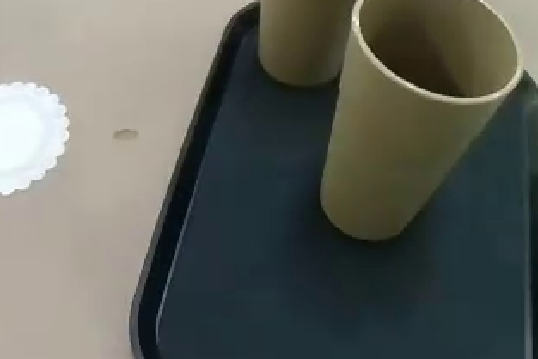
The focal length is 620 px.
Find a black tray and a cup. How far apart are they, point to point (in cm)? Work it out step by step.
Black tray: at (277, 325), depth ≈ 36.6 cm
Cup: at (434, 64), depth ≈ 34.5 cm
Difference across the image ≈ 17.7 cm
Depth difference = 36.6 - 34.5 = 2.1 cm
Distance = √(difference across the image² + depth difference²) = √(17.7² + 2.1²) = 17.8 cm
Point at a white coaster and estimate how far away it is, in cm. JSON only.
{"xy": [6, 139], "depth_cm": 38.4}
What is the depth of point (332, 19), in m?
0.391
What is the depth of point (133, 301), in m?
0.341
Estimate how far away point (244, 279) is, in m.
0.376
